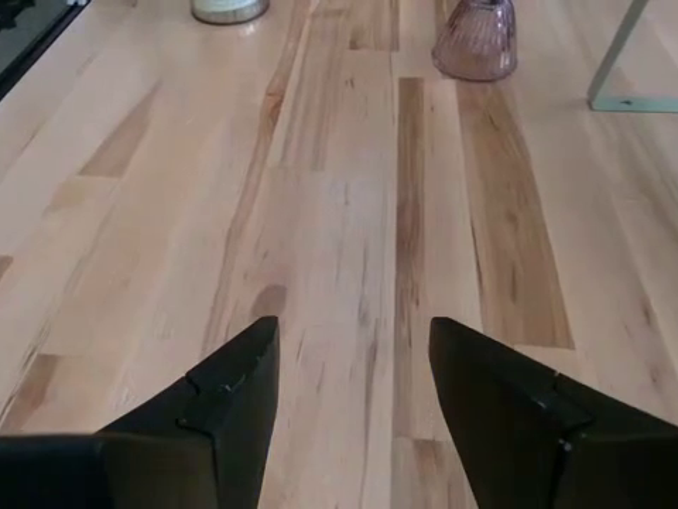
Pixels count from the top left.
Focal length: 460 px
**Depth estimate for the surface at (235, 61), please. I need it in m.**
0.389 meters

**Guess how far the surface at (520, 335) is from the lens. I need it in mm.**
233 millimeters

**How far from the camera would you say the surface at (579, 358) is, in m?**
0.226 meters

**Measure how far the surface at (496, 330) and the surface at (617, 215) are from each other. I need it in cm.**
11.9 centimeters

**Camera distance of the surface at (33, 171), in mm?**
303 millimeters

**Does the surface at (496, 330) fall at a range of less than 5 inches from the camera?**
no

